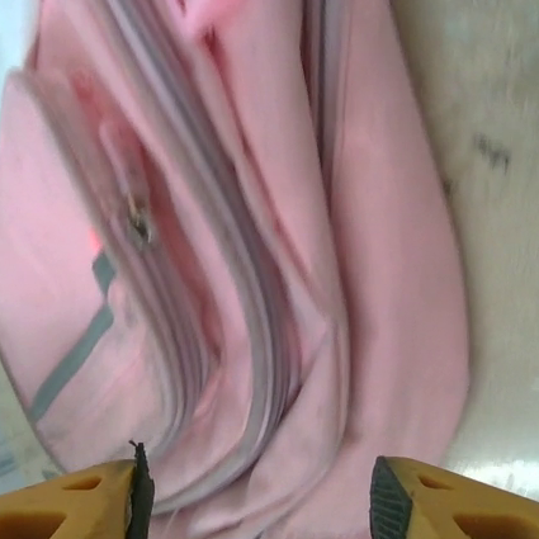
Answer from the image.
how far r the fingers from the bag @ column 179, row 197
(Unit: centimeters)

It's 9.1 cm.

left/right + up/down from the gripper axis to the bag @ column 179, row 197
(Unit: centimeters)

You'd move 2.5 cm to the left and 3.3 cm up.

